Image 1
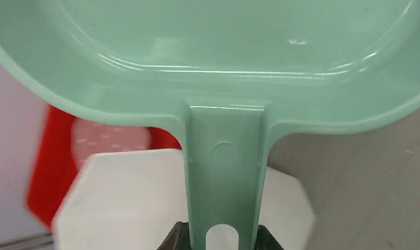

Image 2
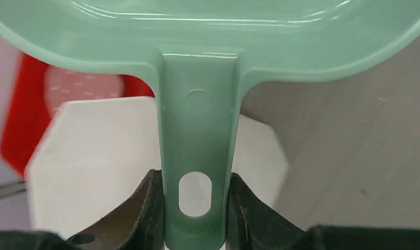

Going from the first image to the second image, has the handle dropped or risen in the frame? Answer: risen
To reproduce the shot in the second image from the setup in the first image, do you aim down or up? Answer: down
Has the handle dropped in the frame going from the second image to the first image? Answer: yes
